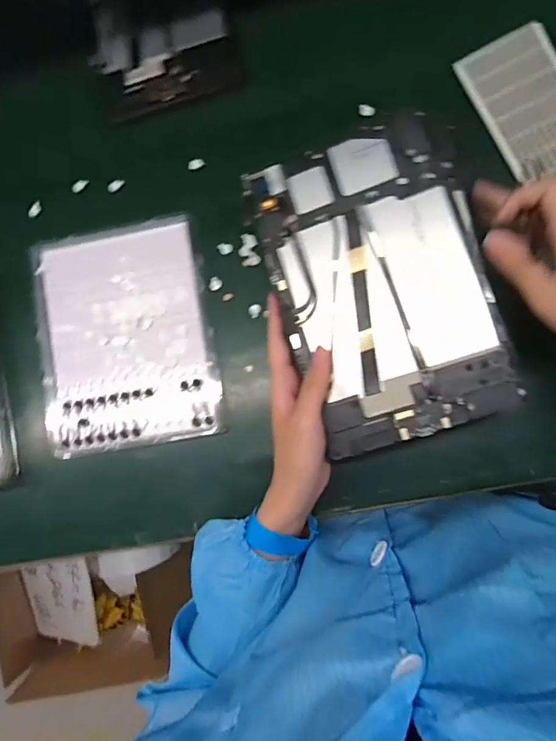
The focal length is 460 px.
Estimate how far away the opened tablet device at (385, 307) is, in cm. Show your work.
Edges: (340, 142), (428, 437)
Physical span ≈ 23.7 cm
Span in the image = √((428 - 340)² + (437 - 142)²) = 308 px
Distance = focal length · physical span / span in the image = 460 · 23.7 / 308 = 35.4 cm
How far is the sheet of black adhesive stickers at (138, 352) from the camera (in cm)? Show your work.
Edges: (104, 231), (140, 445)
Physical span ≈ 21.5 cm
Span in the image = √((140 - 104)² + (445 - 231)²) = 217 px
Distance = focal length · physical span / span in the image = 460 · 21.5 / 217 = 45.6 cm
